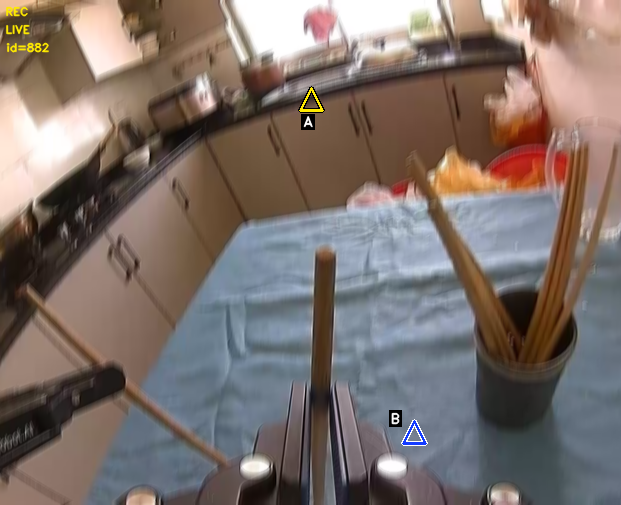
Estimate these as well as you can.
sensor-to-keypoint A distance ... 1421 millimetres.
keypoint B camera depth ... 290 millimetres.
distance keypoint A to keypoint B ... 1383 millimetres.
